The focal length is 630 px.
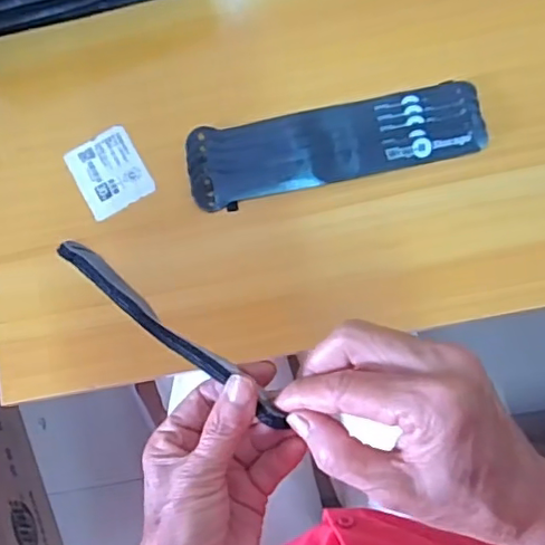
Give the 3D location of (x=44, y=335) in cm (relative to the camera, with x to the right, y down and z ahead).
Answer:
(-16.8, 4.6, 43.9)

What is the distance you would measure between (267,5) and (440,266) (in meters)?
0.235

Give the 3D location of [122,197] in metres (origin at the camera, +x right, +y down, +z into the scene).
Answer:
(-0.112, -0.053, 0.456)

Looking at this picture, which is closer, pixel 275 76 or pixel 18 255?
pixel 18 255

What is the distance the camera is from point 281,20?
1.637 ft

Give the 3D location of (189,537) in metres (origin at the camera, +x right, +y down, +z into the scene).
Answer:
(-0.038, 0.118, 0.268)

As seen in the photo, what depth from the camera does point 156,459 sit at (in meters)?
0.308

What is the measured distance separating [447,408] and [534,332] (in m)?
0.750

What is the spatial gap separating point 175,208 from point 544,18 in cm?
27.8

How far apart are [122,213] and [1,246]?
0.298 feet

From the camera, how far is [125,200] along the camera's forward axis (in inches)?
17.93

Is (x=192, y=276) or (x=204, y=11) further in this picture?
(x=204, y=11)

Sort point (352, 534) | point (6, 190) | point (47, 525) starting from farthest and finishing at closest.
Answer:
point (47, 525)
point (6, 190)
point (352, 534)

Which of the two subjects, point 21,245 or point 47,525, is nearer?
point 21,245

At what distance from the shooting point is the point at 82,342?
0.449m

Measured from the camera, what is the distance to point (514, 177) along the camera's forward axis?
45.3cm

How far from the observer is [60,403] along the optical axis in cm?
93.0

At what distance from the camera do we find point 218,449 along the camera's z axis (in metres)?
0.281

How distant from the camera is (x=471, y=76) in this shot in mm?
471

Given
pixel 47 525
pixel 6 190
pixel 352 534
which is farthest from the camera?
pixel 47 525

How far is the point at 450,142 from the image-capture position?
460 millimetres

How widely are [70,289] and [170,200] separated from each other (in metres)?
0.098

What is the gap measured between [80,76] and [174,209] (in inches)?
5.53
